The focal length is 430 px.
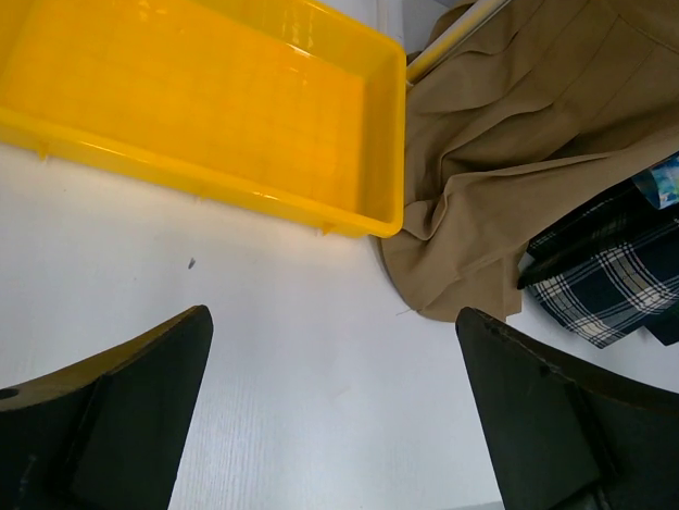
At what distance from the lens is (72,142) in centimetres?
31.0

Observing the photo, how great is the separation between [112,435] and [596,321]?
1.828 feet

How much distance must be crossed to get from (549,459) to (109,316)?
335mm

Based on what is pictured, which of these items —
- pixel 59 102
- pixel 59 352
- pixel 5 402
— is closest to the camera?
pixel 5 402

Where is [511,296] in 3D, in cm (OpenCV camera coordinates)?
(21.7, 5.2, 53.2)

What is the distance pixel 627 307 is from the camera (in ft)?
1.527

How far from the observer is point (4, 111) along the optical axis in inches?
11.53

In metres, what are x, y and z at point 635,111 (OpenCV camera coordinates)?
(0.253, -0.123, 0.358)

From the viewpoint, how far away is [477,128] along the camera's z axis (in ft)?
1.549

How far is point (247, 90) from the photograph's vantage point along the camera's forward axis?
452 mm

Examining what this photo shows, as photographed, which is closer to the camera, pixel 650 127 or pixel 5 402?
pixel 5 402

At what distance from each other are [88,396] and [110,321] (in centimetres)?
29.2

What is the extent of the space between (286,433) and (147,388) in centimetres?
30.0

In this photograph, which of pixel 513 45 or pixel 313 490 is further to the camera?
pixel 513 45

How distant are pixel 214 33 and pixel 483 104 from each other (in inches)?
12.10

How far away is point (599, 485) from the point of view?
0.069 m

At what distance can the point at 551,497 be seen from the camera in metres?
0.083

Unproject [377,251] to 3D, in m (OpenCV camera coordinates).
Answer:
(0.042, -0.004, 0.471)

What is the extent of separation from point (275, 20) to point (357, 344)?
36.6 centimetres

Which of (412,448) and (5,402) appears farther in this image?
(412,448)

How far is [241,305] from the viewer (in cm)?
38.4

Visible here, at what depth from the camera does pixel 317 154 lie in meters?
0.472

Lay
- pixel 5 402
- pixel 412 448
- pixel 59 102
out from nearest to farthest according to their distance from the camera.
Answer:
pixel 5 402 < pixel 59 102 < pixel 412 448
